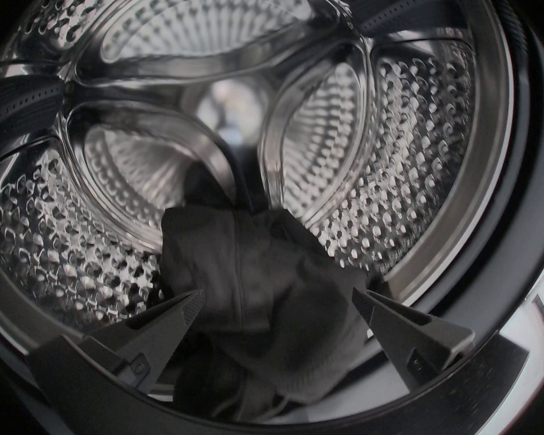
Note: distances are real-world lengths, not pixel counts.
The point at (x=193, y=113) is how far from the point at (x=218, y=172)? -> 80 mm
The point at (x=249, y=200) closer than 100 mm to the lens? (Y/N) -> N
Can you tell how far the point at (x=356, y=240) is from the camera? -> 252 mm
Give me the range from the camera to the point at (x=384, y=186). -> 220 mm
